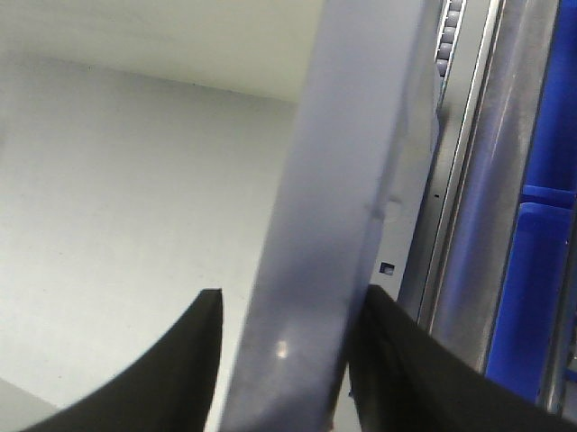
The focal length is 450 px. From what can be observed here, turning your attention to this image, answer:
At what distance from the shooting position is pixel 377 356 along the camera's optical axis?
0.319 feet

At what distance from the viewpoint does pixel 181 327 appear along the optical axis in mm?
95

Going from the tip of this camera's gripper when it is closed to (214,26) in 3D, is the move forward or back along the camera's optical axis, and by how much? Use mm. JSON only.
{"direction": "forward", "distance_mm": 89}

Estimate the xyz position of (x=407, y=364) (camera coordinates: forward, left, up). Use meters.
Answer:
(0.080, -0.021, -0.029)

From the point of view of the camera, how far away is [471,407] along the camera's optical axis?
66 mm

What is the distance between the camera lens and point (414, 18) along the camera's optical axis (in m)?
0.080

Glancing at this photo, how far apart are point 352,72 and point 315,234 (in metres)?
0.031

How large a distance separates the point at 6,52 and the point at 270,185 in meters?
0.273

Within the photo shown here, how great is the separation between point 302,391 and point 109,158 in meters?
0.302

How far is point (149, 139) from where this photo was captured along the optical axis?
13.11 inches

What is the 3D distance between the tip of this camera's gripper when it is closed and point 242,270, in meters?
0.186

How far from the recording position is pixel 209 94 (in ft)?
1.067

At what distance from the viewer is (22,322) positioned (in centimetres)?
34.4

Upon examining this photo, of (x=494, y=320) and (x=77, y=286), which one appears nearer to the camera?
(x=494, y=320)

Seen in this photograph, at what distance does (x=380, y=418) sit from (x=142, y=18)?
0.706ft

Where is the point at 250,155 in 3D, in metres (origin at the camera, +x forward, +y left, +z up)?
(0.314, 0.027, 0.033)

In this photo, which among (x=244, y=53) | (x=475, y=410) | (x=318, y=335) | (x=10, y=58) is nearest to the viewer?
(x=475, y=410)

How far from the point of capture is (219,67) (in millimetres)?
276

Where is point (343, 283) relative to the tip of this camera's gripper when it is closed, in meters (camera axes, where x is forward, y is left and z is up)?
(-0.034, -0.011, 0.014)

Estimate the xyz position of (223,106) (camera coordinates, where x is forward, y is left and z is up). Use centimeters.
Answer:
(32.1, 4.7, 6.8)

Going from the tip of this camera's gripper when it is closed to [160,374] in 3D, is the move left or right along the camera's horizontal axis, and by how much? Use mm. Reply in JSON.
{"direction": "left", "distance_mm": 22}

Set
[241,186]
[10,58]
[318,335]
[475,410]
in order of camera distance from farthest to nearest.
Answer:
[10,58] > [241,186] > [318,335] > [475,410]

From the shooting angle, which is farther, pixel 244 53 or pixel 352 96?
pixel 244 53

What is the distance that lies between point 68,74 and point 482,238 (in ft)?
1.127

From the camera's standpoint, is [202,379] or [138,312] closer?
[202,379]

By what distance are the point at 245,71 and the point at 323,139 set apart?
20.0 centimetres

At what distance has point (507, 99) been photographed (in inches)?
12.07
